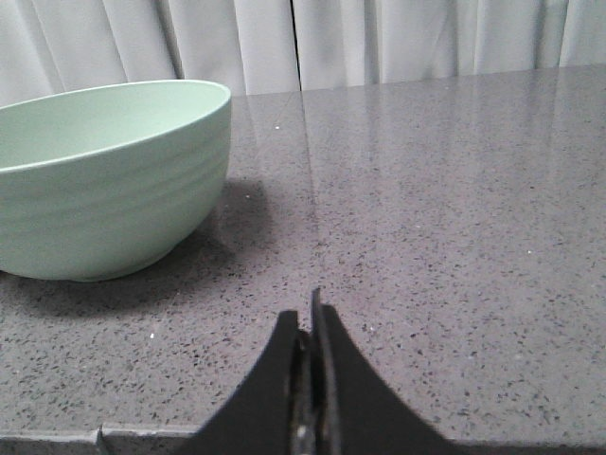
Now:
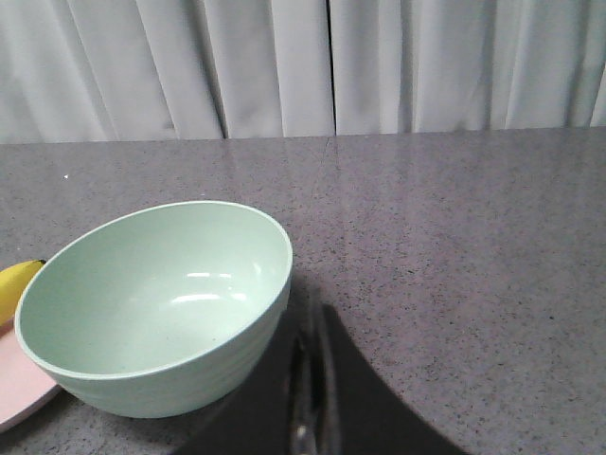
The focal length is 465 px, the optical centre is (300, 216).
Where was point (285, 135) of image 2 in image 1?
[248, 92]
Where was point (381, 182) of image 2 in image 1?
[346, 116]
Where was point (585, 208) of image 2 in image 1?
[560, 117]
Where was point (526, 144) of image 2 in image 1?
[496, 83]
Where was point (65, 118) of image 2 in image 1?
[15, 84]
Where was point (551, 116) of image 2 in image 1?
[519, 58]
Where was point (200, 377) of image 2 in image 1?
[106, 195]
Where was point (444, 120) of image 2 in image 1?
[411, 69]
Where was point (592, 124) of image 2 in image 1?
[561, 65]
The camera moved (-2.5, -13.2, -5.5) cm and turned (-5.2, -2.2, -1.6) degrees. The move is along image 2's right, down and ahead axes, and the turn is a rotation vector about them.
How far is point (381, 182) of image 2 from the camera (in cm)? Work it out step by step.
Same point in image 1: (346, 116)
Lens distortion: small
With the camera's turn undone = (346, 116) rotated by (5.2, 2.2, 1.6) degrees = (369, 72)
Parallax in y = 72 − 182 = -110 px
Pixels from centre = 72 − 216 = -144 px
Depth = (focal length × move down − pixels from centre × move ahead) ÷ parallax = (465 × (-13.2) − (-144) × (-5.5)) ÷ (-110) = (-6138 − 792) ÷ (-110) = -6930 ÷ (-110) = 63.0 cm
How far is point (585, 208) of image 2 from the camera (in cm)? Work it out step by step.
Same point in image 1: (560, 117)
Lens distortion: small
With the camera's turn undone = (560, 117) rotated by (5.2, 2.2, 1.6) degrees = (594, 77)
Parallax in y = 77 − 208 = -131 px
Pixels from centre = 77 − 216 = -139 px
Depth = (focal length × move down − pixels from centre × move ahead) ÷ parallax = (465 × (-13.2) − (-139) × (-5.5)) ÷ (-131) = (-6138 − 764.5) ÷ (-131) = -6902.5 ÷ (-131) = 52.7 cm
